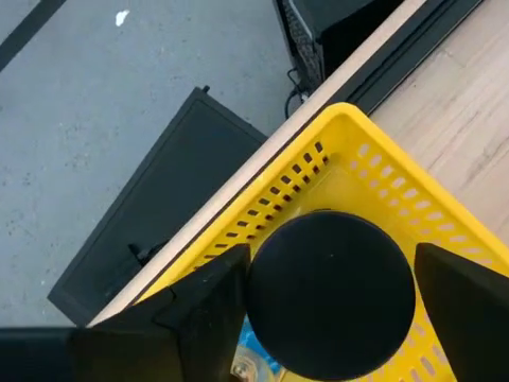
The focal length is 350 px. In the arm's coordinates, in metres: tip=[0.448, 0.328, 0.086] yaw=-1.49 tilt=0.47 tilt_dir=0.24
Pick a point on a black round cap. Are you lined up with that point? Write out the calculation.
Black round cap: pixel (328, 292)
Spot straight below the gripper: (331, 254)
Offset right in the picture: about -0.001 m
Offset up in the picture: about -0.008 m
Picture right, in the arm's axes = (cos(yaw), sin(yaw)) = (cos(-1.49), sin(-1.49)) = (0.081, -0.997)
Picture up, in the arm's axes = (-sin(yaw), cos(yaw)) = (0.997, 0.081)
Move = offset right * picture right + offset up * picture up = -0.001 * (0.081, -0.997) + (-0.008) * (0.997, 0.081) = (-0.008, 0.000) m
Goal = tip + move = (0.448, 0.328) + (-0.008, 0.000) = (0.440, 0.328) m
Distance to move = sqrt((-0.008)^2 + 0.000^2) = 0.008 m
Lined up (within 0.02 m)? 0.008 < 0.02, so yes
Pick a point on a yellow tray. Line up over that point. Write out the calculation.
Yellow tray: pixel (403, 181)
Spot straight below the gripper: (331, 254)
Offset right in the picture: about 0.030 m
Offset up in the picture: about 0.028 m
Picture right, in the arm's axes = (cos(yaw), sin(yaw)) = (cos(-1.49), sin(-1.49)) = (0.081, -0.997)
Picture up, in the arm's axes = (-sin(yaw), cos(yaw)) = (0.997, 0.081)
Move = offset right * picture right + offset up * picture up = 0.030 * (0.081, -0.997) + 0.028 * (0.997, 0.081) = (0.030, -0.028) m
Goal = tip + move = (0.448, 0.328) + (0.030, -0.028) = (0.478, 0.300) m
Distance to move = sqrt(0.030^2 + (-0.028)^2) = 0.041 m
Lined up to begin with (within 0.02 m)? 0.041 >= 0.02, so no
